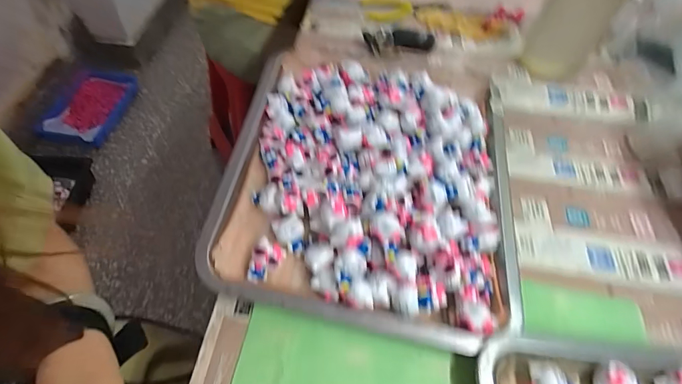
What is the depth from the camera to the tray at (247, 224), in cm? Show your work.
Edge pixels: (335, 56), (335, 321)
Real size parallel to the image plane ≈ 25.2 cm
Size in pixels = 321 − 56 = 265 px
Focal length ≈ 390 px
Distance from the camera = focal length × real size ÷ size in pixels = 390 × 25.2 ÷ 265 = 37.1 cm
